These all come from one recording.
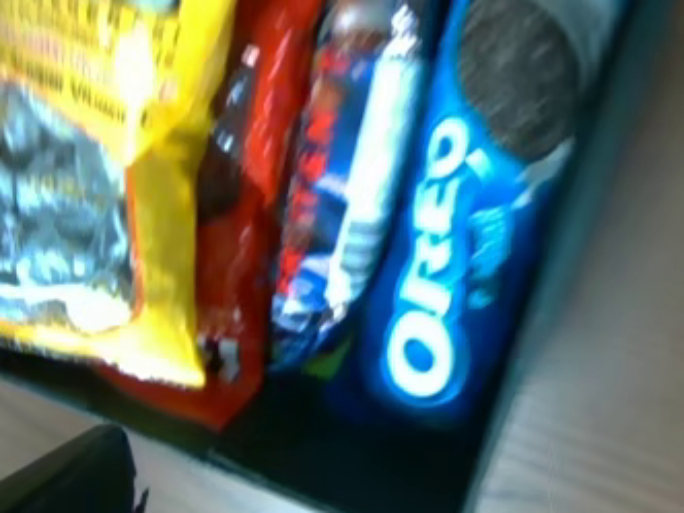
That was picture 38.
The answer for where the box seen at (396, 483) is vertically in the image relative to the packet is down.
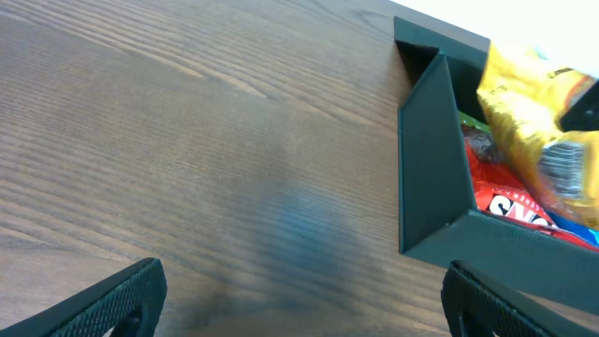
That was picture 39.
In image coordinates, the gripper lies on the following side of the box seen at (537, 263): left.
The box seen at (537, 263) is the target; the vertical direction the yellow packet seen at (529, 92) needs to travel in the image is down.
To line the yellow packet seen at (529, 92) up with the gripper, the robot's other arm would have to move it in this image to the left.
